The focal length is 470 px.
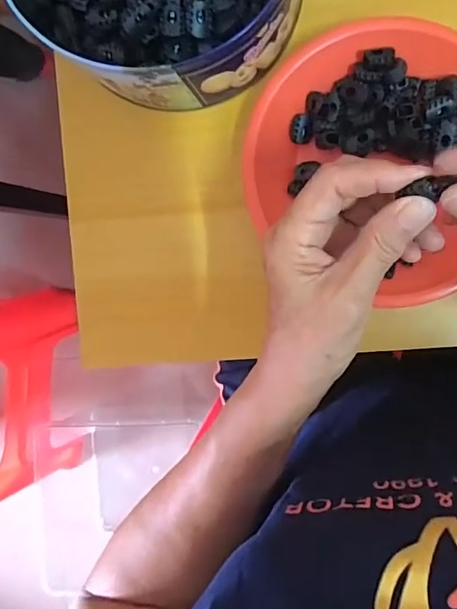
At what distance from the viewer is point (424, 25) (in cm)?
29.6

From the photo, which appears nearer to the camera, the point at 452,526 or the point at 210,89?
the point at 452,526

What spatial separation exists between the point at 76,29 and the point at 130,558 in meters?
0.349

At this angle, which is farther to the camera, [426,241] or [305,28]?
[305,28]

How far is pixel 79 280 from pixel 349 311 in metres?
0.250

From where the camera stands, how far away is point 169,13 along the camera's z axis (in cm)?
29.8

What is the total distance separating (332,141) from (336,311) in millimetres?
162

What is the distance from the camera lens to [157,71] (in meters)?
0.293

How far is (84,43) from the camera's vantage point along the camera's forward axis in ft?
1.077

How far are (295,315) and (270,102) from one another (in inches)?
6.83

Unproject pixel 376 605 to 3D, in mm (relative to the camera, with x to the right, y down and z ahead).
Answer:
(58, 115, 189)

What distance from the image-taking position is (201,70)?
30.1cm

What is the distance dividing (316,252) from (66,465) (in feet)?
3.014

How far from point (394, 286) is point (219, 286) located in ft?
0.453

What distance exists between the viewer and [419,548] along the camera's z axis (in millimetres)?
198

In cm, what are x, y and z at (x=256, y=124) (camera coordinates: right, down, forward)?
(2.1, -12.9, 32.6)

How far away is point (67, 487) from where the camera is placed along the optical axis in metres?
0.987

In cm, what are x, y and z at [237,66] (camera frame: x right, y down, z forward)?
(0.7, -16.3, 30.9)

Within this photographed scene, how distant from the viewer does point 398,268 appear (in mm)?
329

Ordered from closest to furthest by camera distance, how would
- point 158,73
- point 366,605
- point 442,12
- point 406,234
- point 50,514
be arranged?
point 366,605
point 406,234
point 158,73
point 442,12
point 50,514

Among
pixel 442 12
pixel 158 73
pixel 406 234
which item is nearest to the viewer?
pixel 406 234

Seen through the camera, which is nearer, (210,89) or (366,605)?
(366,605)

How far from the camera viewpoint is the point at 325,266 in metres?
0.233
